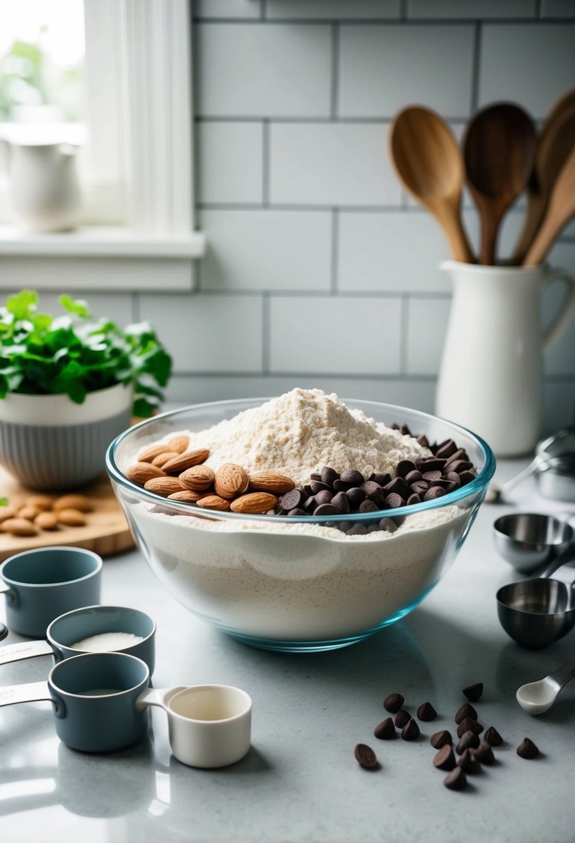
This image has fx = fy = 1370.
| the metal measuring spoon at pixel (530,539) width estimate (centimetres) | 5.8 |
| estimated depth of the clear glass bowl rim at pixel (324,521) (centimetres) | 75.7 |
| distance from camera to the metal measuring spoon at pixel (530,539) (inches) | 39.6 |
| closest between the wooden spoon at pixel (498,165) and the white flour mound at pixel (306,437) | white flour mound |
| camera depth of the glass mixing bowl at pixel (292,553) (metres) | 0.769 |
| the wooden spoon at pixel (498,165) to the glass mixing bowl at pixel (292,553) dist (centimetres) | 51.8 |
